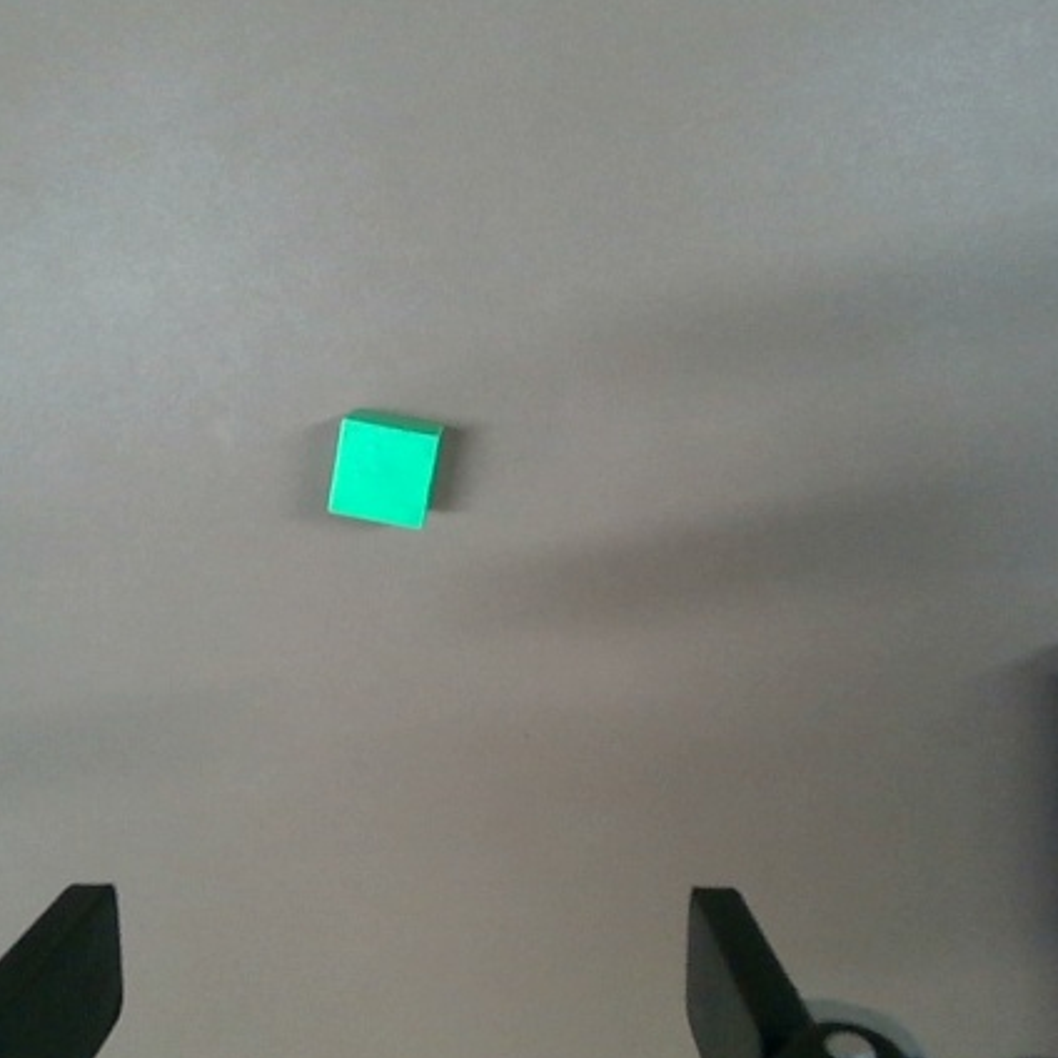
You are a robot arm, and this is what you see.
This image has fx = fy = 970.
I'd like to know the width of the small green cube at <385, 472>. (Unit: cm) Around 4 centimeters
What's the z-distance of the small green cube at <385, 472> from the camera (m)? Around 0.36 meters
